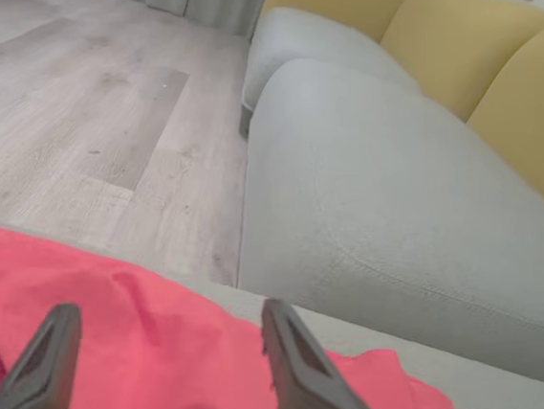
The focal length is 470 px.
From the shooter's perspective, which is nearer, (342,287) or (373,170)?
(342,287)

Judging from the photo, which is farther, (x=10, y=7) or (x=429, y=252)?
(x=10, y=7)

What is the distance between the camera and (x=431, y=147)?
1.011 meters

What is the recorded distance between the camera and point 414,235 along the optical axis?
653mm

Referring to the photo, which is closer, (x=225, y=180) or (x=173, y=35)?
(x=225, y=180)

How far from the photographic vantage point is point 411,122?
3.793ft

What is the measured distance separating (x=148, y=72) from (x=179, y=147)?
76.1cm

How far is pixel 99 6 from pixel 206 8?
0.852 meters

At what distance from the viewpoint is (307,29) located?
2074 mm

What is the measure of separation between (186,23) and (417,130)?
271.8 centimetres

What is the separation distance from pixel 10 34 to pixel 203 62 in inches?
39.58

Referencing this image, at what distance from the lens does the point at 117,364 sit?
202 mm

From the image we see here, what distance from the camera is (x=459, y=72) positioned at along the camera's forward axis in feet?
5.804

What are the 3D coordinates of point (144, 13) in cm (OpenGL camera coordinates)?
(-85.1, 127.2, -321.4)

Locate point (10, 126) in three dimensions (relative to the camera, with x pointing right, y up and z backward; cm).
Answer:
(-72.3, 22.7, -123.3)

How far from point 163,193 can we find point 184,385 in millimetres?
1099

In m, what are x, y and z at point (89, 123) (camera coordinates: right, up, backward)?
(-0.572, 0.263, -1.445)

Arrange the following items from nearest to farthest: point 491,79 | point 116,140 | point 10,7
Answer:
point 116,140 → point 491,79 → point 10,7

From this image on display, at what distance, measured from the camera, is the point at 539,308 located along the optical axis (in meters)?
0.639

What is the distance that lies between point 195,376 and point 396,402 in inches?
5.98

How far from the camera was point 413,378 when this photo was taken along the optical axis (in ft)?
1.106

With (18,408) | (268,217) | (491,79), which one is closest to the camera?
(18,408)

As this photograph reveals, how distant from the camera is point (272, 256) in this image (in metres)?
0.674
